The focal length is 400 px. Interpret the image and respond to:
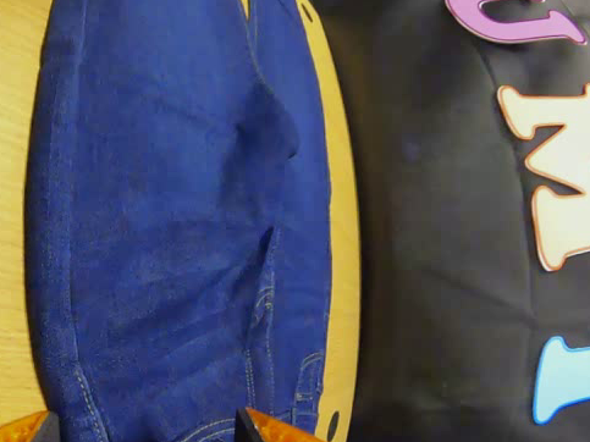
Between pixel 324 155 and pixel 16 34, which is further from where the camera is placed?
pixel 324 155

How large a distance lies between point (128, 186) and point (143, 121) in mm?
43

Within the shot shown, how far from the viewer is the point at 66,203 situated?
121 mm

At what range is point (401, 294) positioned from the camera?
0.661 m

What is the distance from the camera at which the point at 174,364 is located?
0.168 metres

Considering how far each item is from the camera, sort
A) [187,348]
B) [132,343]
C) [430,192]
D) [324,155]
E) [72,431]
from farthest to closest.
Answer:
[430,192] > [324,155] > [187,348] > [132,343] > [72,431]

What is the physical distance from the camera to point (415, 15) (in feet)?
2.422

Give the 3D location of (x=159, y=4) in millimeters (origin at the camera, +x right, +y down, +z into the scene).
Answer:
(-72, -163, 209)

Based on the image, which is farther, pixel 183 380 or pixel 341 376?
pixel 341 376

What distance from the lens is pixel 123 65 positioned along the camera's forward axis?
167mm

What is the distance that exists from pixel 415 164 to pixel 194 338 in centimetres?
61.3

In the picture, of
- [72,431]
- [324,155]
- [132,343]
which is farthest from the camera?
[324,155]

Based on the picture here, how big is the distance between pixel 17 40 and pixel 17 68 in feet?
0.052

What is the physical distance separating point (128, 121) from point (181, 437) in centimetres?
17.8

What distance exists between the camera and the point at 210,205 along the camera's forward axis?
219mm

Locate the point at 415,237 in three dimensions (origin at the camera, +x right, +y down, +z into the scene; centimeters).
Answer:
(21.8, 2.8, 67.3)

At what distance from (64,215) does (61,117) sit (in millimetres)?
43

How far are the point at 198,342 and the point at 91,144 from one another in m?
0.124

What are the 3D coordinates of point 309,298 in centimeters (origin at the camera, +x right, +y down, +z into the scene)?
(1.7, 8.7, 39.2)

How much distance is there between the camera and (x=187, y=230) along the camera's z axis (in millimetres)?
194

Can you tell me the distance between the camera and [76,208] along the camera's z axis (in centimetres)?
12.5

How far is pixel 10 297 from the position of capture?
98mm

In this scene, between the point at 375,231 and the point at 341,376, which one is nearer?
the point at 341,376
